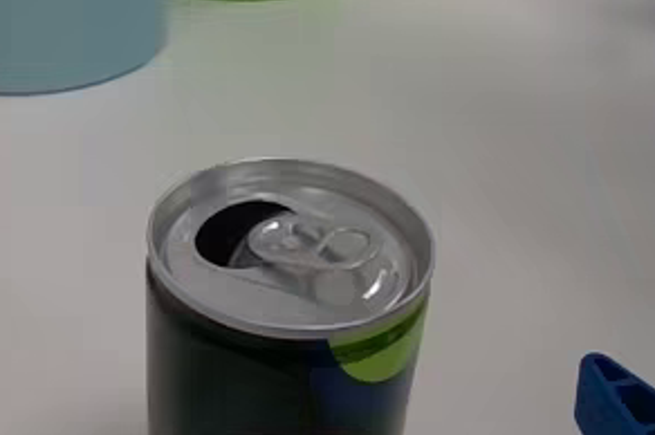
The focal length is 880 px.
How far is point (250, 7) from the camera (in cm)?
53.5
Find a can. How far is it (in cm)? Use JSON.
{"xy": [283, 341], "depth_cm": 14.2}
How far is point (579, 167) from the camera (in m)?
0.39
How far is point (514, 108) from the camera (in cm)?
43.2
